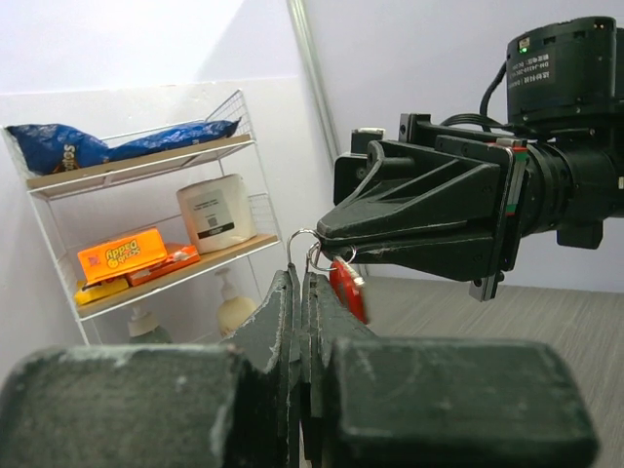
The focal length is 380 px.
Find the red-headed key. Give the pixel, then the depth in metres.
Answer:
(346, 286), 0.135 metres

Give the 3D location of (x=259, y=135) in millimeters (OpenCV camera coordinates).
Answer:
(-126, -240, 909)

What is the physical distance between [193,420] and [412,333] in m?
0.719

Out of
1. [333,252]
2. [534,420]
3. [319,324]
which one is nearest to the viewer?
[534,420]

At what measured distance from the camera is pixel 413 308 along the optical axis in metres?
0.800

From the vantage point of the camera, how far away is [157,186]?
0.738 m

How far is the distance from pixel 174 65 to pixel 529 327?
82.4 cm

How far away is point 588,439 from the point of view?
0.030m

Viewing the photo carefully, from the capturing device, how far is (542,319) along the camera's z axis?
24.97 inches

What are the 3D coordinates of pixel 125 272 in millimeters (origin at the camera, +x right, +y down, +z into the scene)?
(-246, 48, 500)

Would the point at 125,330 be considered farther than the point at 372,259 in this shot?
Yes

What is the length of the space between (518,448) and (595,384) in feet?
1.885

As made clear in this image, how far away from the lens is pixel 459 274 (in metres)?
0.167

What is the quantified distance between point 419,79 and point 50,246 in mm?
744

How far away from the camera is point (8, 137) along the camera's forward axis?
0.457m

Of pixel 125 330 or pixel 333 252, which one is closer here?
pixel 333 252

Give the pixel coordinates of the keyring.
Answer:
[303,239]

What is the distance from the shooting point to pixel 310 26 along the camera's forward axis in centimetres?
99.3

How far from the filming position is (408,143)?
0.223 meters
